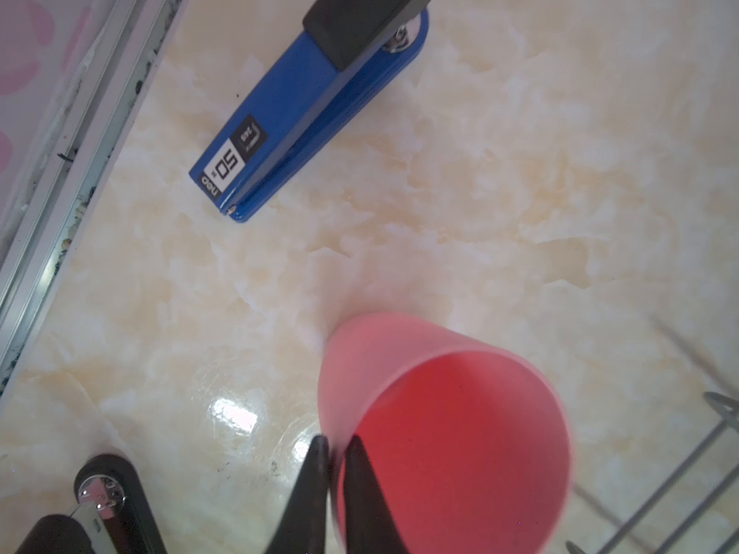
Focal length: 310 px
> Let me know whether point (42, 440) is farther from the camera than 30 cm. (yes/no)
no
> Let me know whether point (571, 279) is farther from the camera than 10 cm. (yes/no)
yes
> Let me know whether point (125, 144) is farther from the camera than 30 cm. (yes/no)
no
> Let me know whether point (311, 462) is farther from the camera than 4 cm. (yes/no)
yes
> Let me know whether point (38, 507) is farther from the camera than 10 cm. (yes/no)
yes
